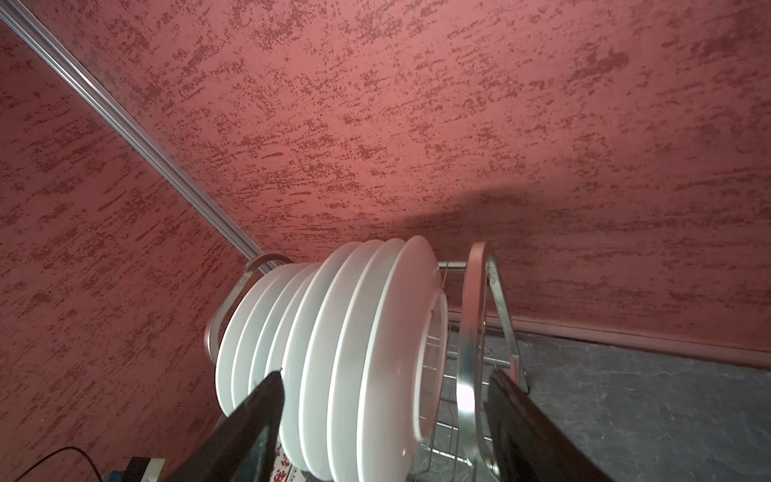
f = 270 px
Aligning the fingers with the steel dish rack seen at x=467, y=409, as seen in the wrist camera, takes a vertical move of 3.6 inches down.
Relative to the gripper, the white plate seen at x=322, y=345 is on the left.
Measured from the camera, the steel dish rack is 7.2 inches away.
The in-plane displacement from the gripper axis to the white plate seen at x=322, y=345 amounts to 1.7 inches left and 2.6 inches down.
